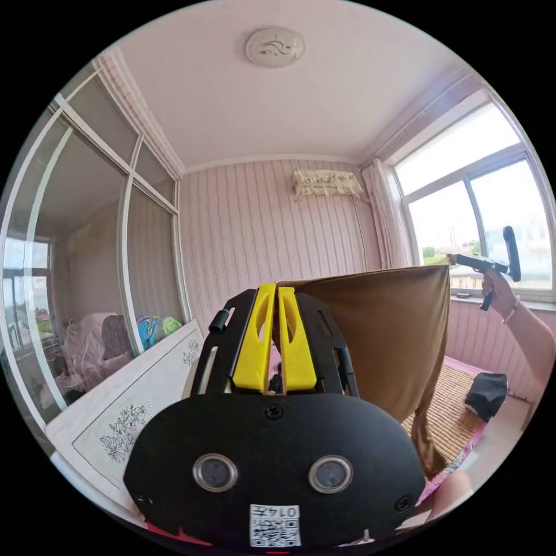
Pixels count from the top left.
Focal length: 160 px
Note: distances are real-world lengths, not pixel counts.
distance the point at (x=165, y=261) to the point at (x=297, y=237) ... 1.80 metres
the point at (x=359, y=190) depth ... 2.24 metres
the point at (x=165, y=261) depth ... 1.73 metres
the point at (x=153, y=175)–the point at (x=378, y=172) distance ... 3.31 metres
